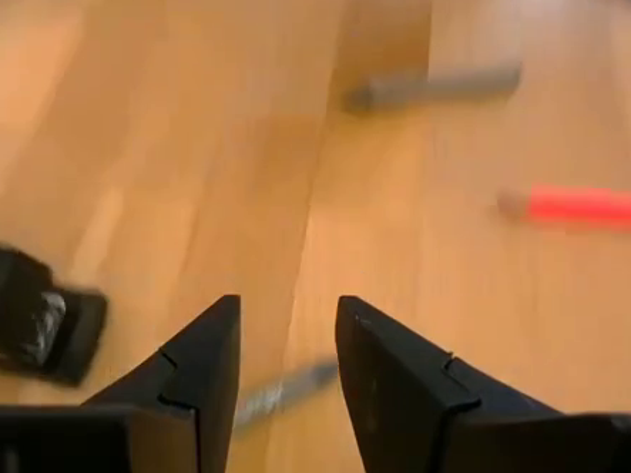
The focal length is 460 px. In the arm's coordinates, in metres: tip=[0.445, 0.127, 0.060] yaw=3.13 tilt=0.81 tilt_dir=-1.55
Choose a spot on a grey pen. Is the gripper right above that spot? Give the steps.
Grey pen: at (308, 381)
Where the gripper would land: (286, 370)
Error right in the picture ≈ 0.008 m
Error up in the picture ≈ -0.003 m
Picture right, in the arm's axes = (cos(yaw), sin(yaw)) = (cos(3.13), sin(3.13)) = (-1.000, 0.012)
Picture up, in the arm's axes = (-sin(yaw), cos(yaw)) = (-0.012, -1.000)
Move = error right * picture right + error up * picture up = 0.008 * (-1.000, 0.012) + (-0.003) * (-0.012, -1.000) = (-0.008, 0.003) m
Target = tip + move = (0.445, 0.127) + (-0.008, 0.003) = (0.437, 0.130) m
Distance to move = sqrt((-0.008)^2 + 0.003^2) = 0.009 m
Lined up (within 0.02 m)? 0.009 < 0.02, so yes
